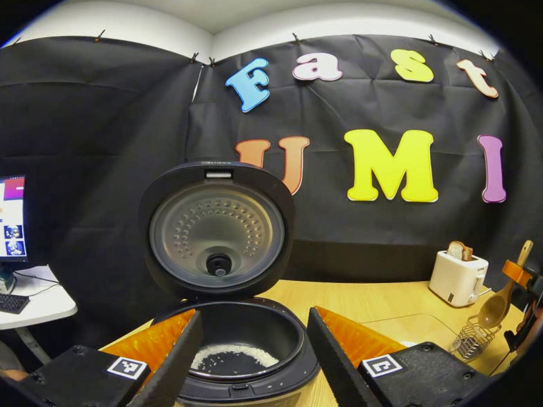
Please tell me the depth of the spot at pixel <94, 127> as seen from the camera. 621 mm
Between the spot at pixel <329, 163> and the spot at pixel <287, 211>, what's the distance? 542 mm
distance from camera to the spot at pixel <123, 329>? 698 mm
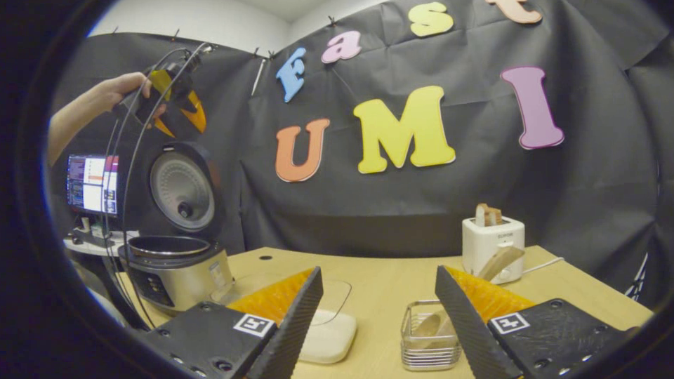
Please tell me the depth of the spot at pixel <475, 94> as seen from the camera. 586 mm
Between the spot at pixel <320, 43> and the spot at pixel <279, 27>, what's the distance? 1513 mm
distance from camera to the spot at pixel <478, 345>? 57 mm
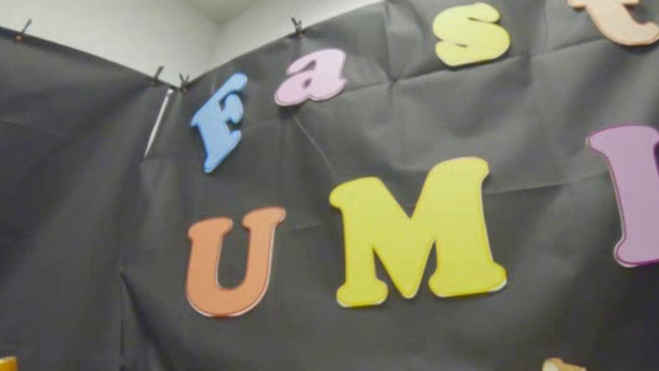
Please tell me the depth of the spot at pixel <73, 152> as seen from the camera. 1232 mm
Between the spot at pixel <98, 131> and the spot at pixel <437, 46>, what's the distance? 1184 mm
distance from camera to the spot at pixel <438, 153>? 866 mm
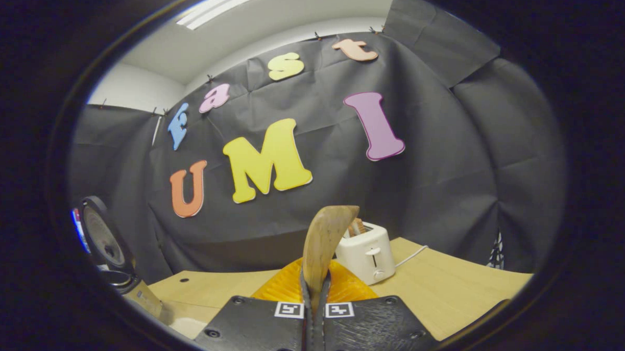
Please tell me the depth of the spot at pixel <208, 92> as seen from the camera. 895 mm
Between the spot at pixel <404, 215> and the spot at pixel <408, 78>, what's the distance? 665 mm
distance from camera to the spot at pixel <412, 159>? 537 mm
